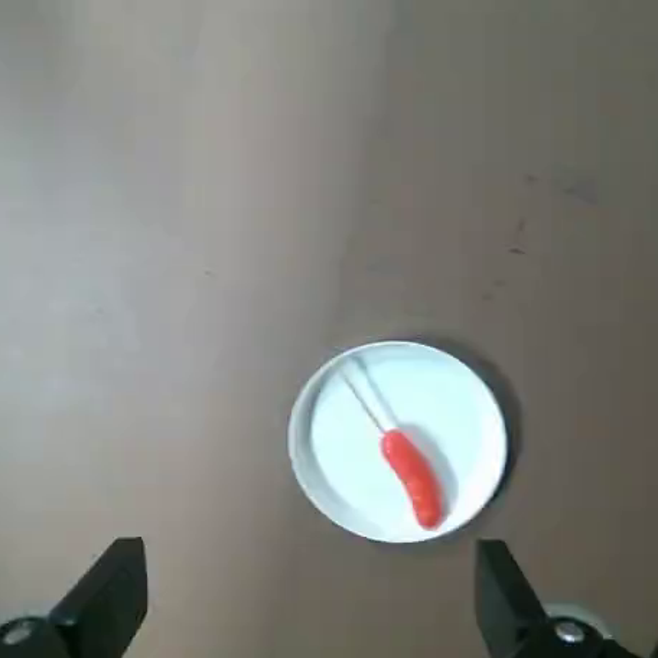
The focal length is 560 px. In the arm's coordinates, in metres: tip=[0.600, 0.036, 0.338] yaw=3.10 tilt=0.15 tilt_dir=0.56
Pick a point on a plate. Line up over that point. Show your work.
Plate: pixel (427, 396)
Going straight down, the gripper lands at: (383, 336)
Error right in the image ≈ 0.038 m
Error up in the image ≈ -0.050 m
Image right, in the arm's axes = (cos(yaw), sin(yaw)) = (cos(3.10), sin(3.10)) = (-0.999, 0.042)
Image up, in the arm's axes = (-sin(yaw), cos(yaw)) = (-0.042, -0.999)
Move = error right × image right + error up × image up = 0.038 × (-0.999, 0.042) + (-0.050) × (-0.042, -0.999) = (-0.036, 0.052) m
New position = tip + move = (0.600, 0.036) + (-0.036, 0.052) = (0.564, 0.088) m
Length of the move = √((-0.036)² + 0.052²) = 0.063 m
Lined up already (within 0.02 m)? 0.063 ≥ 0.02, so no
